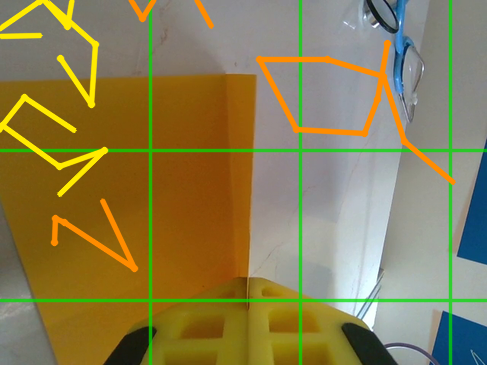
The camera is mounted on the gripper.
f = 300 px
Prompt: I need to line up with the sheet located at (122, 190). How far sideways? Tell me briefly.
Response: Looks like 4.5 cm left.

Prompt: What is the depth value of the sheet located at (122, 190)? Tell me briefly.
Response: Around 10.7 cm.

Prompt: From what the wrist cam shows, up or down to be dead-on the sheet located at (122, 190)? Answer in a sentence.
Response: Go up to aim at the sheet located at (122, 190).

